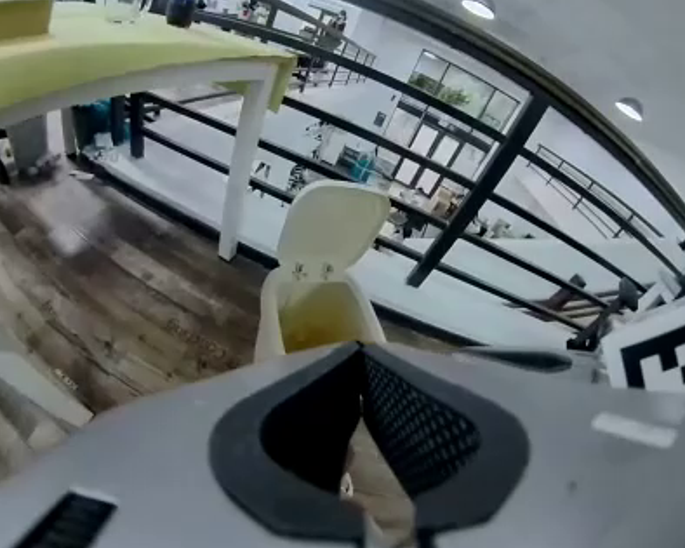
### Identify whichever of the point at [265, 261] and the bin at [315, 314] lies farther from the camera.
The point at [265, 261] is deeper.

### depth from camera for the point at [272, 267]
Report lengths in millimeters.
Close to 1020 mm.

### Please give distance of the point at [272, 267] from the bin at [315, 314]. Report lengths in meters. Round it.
approx 0.40 m

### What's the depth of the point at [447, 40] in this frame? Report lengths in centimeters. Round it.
49 cm, roughly.

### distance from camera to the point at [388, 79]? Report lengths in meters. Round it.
0.60 m.

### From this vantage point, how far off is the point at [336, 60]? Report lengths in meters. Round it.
Depth: 0.59 m.

